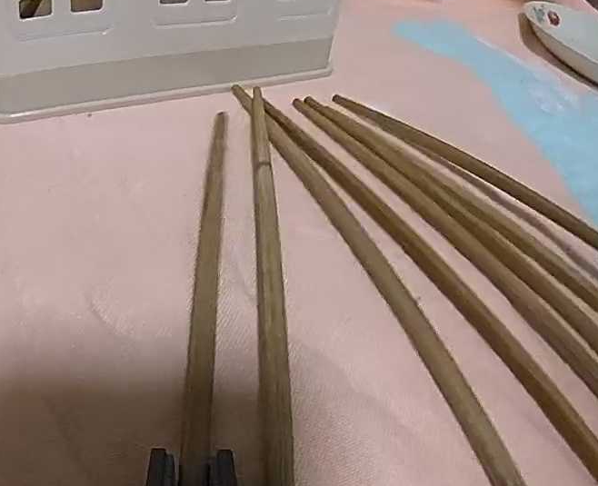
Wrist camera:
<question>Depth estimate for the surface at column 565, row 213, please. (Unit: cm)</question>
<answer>It's about 24.8 cm away.</answer>
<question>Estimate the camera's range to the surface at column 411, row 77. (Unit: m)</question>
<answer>About 0.343 m from the camera.</answer>
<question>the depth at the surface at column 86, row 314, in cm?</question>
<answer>Close to 15.2 cm.</answer>
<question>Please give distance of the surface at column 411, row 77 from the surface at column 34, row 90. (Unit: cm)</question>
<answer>About 22.4 cm, straight-line.</answer>
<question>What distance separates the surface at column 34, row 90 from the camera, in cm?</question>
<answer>Depth: 22.6 cm.</answer>
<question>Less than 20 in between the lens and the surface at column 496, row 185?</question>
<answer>Yes.</answer>
